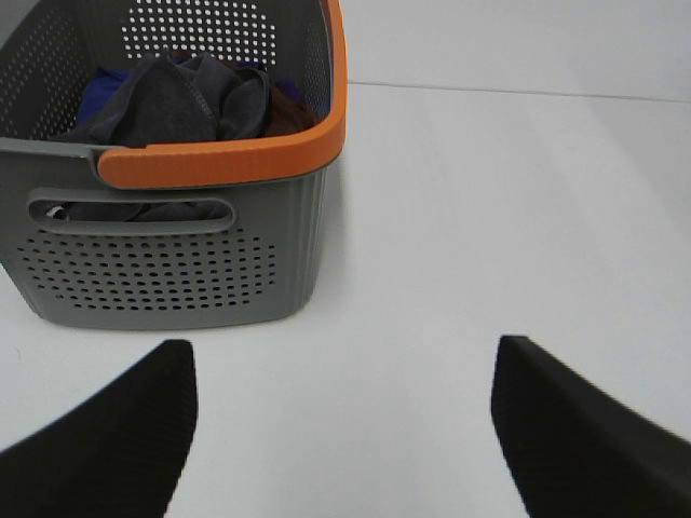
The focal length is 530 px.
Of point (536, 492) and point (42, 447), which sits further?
point (536, 492)

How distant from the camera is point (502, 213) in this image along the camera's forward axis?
0.57m

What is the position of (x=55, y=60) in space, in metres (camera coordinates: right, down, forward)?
(-0.274, -0.166, 0.512)

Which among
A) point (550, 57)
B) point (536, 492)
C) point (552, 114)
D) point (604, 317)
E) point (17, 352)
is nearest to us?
point (536, 492)

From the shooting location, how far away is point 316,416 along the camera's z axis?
39.9cm

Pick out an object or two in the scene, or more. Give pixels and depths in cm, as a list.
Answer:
- towel [177,97]: 44.3 cm
- basket [163,276]: 37.8 cm

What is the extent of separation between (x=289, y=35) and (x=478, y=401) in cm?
44.0

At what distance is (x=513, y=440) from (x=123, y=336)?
388mm

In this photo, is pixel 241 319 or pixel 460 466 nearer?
pixel 460 466

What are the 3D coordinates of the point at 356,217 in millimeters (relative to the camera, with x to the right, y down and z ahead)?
(14, -19, 551)

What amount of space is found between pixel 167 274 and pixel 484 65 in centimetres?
61.2

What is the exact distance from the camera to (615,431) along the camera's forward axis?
0.08 meters

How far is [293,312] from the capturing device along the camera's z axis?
0.45m

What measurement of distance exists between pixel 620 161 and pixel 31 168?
0.63 meters

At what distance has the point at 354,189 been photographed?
0.58 meters

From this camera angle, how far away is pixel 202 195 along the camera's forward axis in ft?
1.04

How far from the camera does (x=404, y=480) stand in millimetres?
372

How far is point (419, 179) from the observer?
603 millimetres
